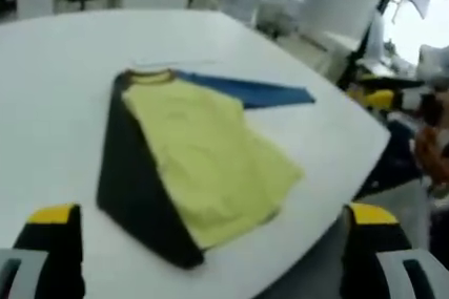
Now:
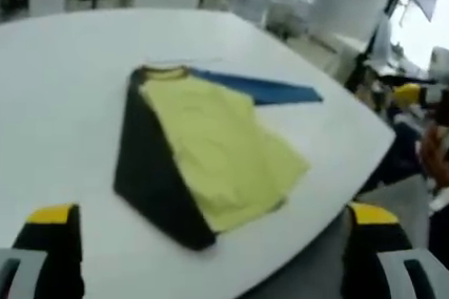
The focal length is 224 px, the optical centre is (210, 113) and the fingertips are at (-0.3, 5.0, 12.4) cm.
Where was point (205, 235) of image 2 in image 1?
[193, 252]
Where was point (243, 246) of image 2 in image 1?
[234, 261]
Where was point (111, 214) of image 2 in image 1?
[96, 228]
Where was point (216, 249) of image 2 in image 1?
[205, 266]
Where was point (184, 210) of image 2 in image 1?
[169, 226]
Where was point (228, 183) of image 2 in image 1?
[217, 193]
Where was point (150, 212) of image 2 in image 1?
[135, 229]
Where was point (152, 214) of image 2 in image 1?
[137, 231]
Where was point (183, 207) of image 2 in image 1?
[168, 223]
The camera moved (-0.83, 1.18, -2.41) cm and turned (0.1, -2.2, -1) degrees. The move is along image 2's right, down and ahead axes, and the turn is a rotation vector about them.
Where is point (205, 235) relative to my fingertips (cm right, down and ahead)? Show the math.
Same point in image 1: (193, 252)
Lens distortion: too large to triangulate
Depth ≈ 25.1 cm
Right of the camera ≈ -0.6 cm
Down from the camera ≈ 15.3 cm
Offset = (right, down, depth) − fingertips = (-0.6, 15.3, 25.1) − (-0.3, 5.0, 12.4) = (-0.3, 10.3, 12.7) cm
Between the fingers? no
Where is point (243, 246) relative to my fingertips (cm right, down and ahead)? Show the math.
Same point in image 1: (234, 261)
Lens distortion: too large to triangulate
Depth ≈ 27.7 cm
Right of the camera ≈ 4.7 cm
Down from the camera ≈ 18.9 cm
Offset = (right, down, depth) − fingertips = (4.7, 18.9, 27.7) − (-0.3, 5.0, 12.4) = (5.0, 13.9, 15.3) cm
Between the fingers? no
